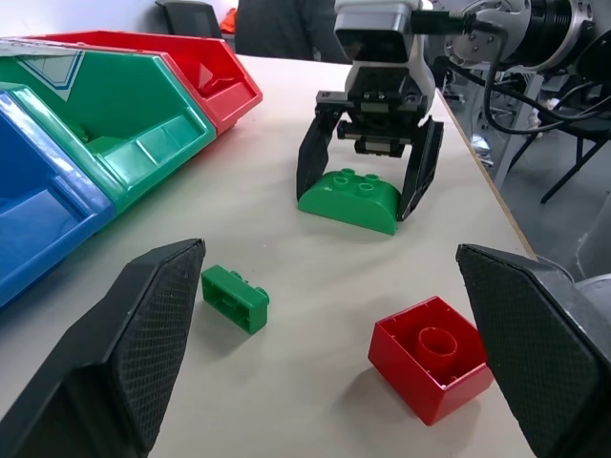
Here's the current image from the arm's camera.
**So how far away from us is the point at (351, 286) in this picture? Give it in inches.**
7.2 inches or so.

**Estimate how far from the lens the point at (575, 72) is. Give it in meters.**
That's 0.318 meters.

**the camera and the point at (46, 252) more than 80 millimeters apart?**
yes

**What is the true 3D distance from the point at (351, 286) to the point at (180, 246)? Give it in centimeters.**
About 11.1 centimeters, straight-line.

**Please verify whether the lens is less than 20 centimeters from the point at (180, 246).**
yes

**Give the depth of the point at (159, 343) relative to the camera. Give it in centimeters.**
The camera is 7.2 centimeters from the point at (159, 343).

